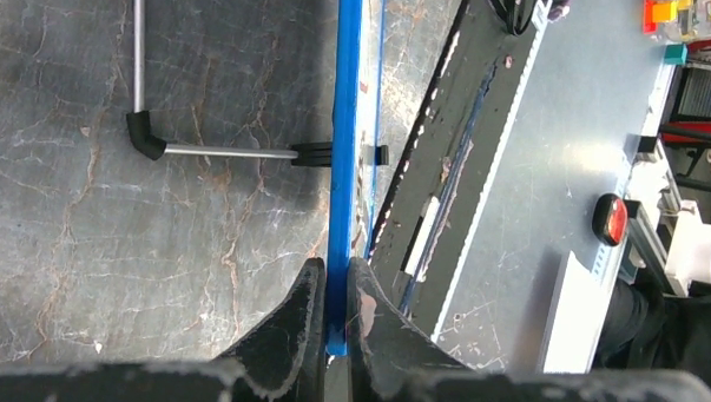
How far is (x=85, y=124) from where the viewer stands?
0.758 feet

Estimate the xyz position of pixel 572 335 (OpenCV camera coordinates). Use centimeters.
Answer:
(27.7, 17.2, 65.7)

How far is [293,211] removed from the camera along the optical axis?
327 mm

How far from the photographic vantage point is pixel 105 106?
0.775ft

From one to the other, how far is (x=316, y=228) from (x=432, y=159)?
0.14 meters

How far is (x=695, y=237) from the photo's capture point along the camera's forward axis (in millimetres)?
960

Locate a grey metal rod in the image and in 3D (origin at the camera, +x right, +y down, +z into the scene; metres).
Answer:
(189, 150), at (-0.088, -0.027, 0.267)

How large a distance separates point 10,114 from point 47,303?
3.37 inches

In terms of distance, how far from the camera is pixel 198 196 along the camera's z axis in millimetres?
278

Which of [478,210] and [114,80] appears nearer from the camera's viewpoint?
[114,80]

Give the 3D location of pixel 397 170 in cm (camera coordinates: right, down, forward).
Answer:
(3.3, -2.4, 40.0)

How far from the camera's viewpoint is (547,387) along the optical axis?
1.36 inches

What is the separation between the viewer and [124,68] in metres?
0.24

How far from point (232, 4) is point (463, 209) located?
0.28 m

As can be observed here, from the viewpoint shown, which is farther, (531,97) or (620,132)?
(620,132)

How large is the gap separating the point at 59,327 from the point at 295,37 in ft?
0.67

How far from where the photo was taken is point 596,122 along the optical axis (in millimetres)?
681

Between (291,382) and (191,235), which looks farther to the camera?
(191,235)
